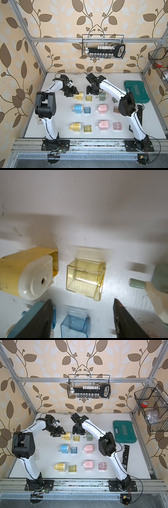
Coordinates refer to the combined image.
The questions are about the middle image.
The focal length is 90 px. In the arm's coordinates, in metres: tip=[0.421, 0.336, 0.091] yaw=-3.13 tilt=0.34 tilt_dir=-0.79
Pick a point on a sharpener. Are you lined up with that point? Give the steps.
Sharpener: pixel (19, 274)
Where the gripper would land: (91, 274)
Error right in the image: about -0.070 m
Error up in the image: about 0.026 m
Image right, in the arm's axes = (cos(yaw), sin(yaw)) = (cos(-3.13), sin(-3.13)) = (-1.000, -0.012)
Image up, in the arm's axes = (-sin(yaw), cos(yaw)) = (0.012, -1.000)
Move = error right * image right + error up * image up = -0.070 * (-1.000, -0.012) + 0.026 * (0.012, -1.000) = (0.070, -0.025) m
New position = tip + move = (0.421, 0.336) + (0.070, -0.025) = (0.491, 0.311) m
Length of the move = sqrt(0.070^2 + (-0.025)^2) = 0.074 m
Lined up (within 0.02 m)? 0.074 >= 0.02, so no
